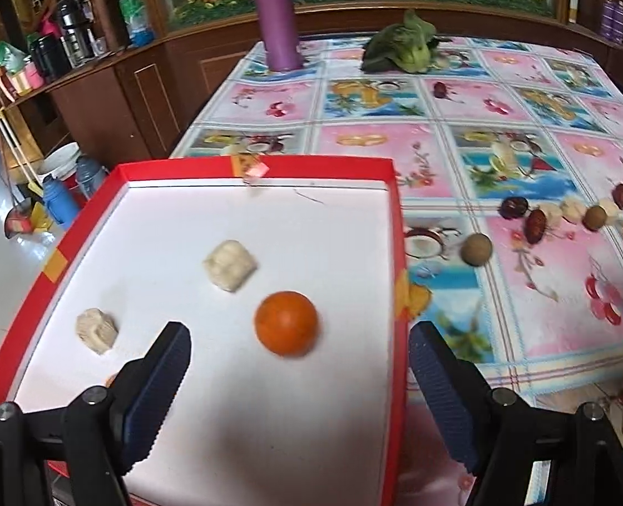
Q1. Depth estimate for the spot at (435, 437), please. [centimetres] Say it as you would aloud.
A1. Fifteen centimetres.

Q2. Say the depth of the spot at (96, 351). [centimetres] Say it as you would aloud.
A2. Eighteen centimetres.

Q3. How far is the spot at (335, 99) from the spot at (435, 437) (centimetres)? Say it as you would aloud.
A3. Forty centimetres.

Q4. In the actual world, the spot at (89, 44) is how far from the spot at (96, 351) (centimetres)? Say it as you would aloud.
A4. One hundred seventy-three centimetres.

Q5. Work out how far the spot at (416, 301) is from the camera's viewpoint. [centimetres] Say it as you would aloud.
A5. Twenty-one centimetres.

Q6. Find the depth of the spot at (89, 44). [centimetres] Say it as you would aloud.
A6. One hundred seventeen centimetres.

